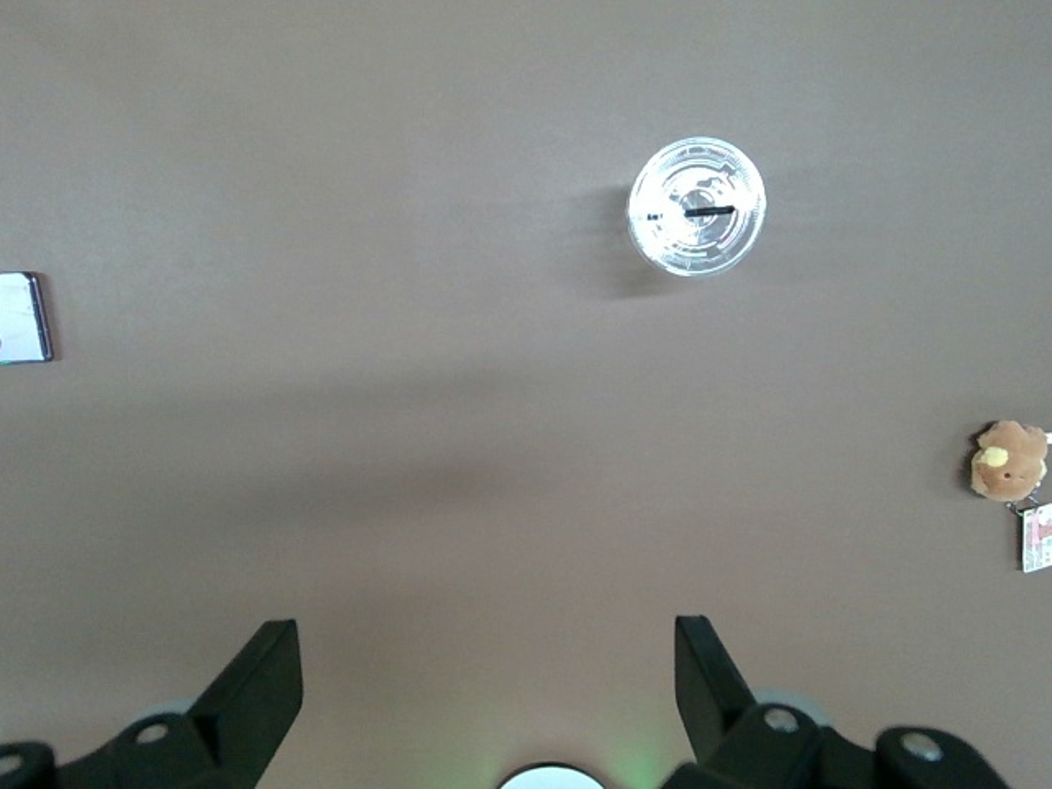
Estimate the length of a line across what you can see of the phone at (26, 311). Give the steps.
Real span ≈ 8.6 cm
Endpoints: (26, 273), (26, 362)
Apparent span = 362 - 273 = 89 px
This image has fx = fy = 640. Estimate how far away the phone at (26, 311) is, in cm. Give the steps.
Distance = focal length × real span / apparent span = 640 × 8.6 / 89 = 61.8 cm
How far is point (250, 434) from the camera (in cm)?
63.7
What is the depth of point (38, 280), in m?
0.611
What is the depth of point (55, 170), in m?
0.590
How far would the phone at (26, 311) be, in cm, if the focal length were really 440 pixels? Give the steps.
Distance = focal length × real span / apparent span = 440 × 8.6 / 89 = 42.5 cm
